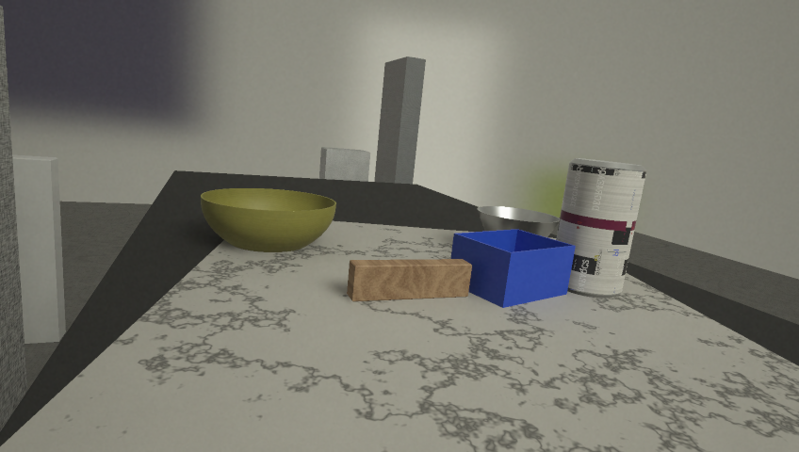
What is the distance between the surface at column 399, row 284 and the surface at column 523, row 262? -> 0.102 m
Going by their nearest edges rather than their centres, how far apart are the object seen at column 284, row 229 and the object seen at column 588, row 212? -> 0.224 m
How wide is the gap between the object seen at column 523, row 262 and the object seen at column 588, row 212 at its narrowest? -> 0.005 m
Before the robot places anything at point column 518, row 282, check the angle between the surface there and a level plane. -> 90°
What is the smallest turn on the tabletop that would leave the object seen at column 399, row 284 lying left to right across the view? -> 21°
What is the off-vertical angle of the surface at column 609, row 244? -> 0°
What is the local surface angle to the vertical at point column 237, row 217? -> 9°
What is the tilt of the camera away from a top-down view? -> 78°
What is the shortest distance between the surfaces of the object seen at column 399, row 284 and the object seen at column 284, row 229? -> 0.101 m
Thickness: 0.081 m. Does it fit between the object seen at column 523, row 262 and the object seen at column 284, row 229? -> Yes
